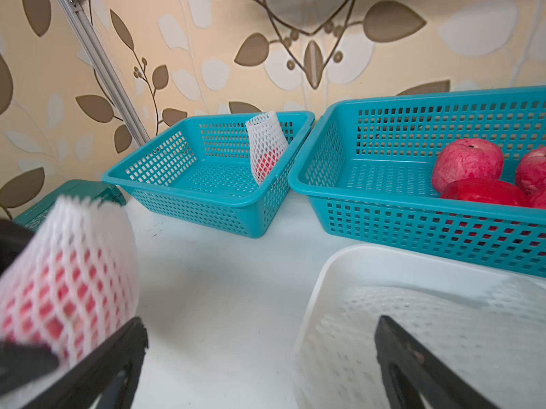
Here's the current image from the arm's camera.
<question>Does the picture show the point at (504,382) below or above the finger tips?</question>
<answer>below</answer>
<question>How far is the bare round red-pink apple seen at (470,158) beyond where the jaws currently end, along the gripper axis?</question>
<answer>223 millimeters</answer>
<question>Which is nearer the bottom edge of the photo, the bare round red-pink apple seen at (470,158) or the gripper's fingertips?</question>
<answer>the gripper's fingertips</answer>
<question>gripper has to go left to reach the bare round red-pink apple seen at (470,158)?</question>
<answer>nope</answer>
